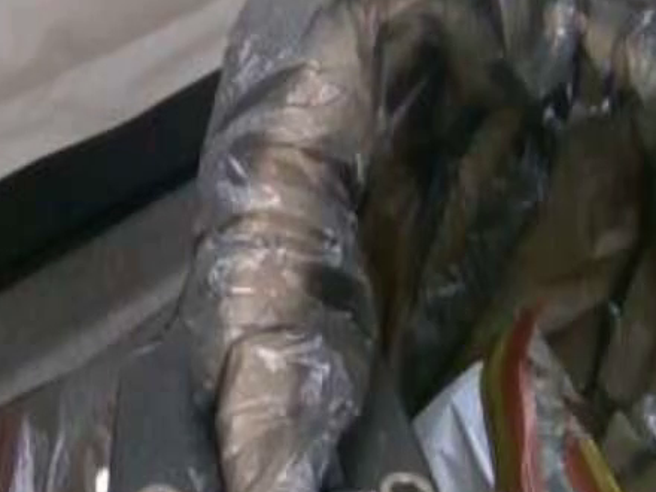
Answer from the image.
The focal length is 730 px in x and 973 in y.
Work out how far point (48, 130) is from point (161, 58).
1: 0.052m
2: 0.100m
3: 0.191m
1
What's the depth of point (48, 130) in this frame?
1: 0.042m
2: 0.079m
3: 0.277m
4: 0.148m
3
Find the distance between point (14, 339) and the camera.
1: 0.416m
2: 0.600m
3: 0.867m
1
